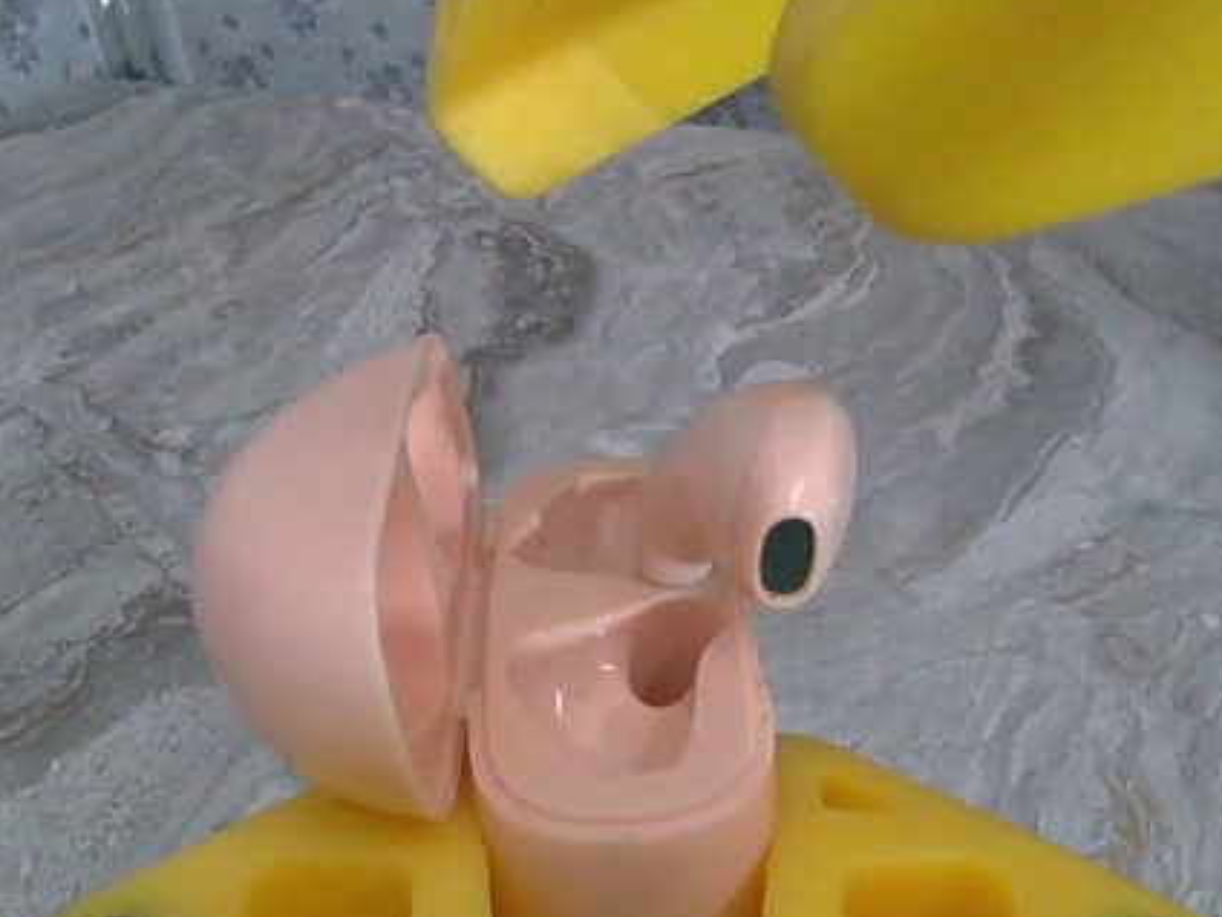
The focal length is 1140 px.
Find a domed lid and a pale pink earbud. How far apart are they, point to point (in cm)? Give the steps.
Domed lid: pixel (338, 543), depth ≈ 6.7 cm
Pale pink earbud: pixel (747, 497), depth ≈ 7.4 cm
Gap in the image plane ≈ 2.5 cm
Depth gap = 7.4 - 6.7 = 0.7 cm
Straight-line distance = √(gap in the image plane² + depth gap²) = √(2.5² + 0.7²) = 2.6 cm
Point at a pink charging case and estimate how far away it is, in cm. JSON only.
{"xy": [381, 630], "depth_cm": 6.6}
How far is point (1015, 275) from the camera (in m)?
0.485
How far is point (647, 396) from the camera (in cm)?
42.6
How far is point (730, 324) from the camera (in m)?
0.463
